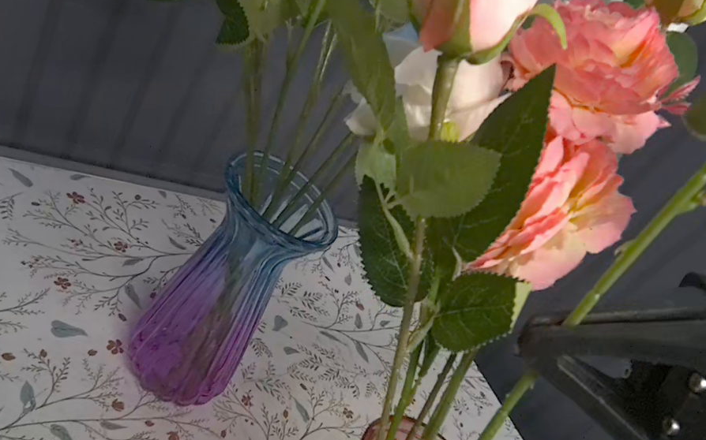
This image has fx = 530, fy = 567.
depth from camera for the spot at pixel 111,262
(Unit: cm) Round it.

55 centimeters.

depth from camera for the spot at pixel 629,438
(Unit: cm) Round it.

23 centimeters.

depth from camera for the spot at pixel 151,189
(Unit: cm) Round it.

68 centimeters.

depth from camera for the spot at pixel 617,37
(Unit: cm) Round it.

24 centimeters.

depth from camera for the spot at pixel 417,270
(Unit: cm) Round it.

22 centimeters.

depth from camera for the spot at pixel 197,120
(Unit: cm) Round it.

71 centimeters.

